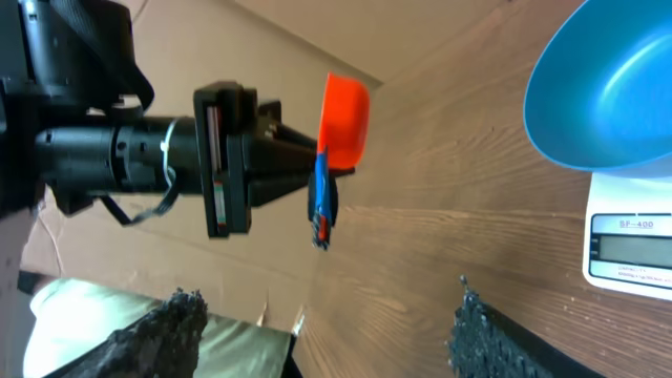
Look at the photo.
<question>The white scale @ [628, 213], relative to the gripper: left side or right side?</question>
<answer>The answer is right.</answer>
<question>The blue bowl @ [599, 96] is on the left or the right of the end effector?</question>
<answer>I'm going with right.</answer>
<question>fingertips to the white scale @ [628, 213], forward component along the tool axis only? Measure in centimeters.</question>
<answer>17.4 cm forward.</answer>
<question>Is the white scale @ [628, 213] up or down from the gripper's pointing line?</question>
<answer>It's down.</answer>
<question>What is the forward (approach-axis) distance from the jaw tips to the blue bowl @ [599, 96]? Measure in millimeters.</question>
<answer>Estimated 245 mm.</answer>
